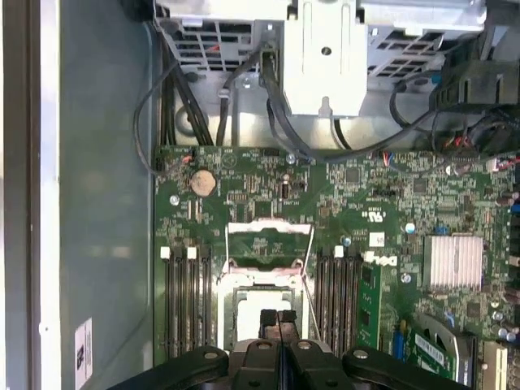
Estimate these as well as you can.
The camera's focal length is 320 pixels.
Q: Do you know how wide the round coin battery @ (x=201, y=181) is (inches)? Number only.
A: 0.8
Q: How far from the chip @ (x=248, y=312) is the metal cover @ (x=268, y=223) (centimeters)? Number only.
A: 7.3
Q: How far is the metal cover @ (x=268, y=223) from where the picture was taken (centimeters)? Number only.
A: 26.6
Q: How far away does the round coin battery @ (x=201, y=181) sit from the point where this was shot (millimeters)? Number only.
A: 257
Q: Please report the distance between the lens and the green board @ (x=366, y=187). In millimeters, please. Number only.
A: 268
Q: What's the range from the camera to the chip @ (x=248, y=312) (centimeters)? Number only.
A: 26.0
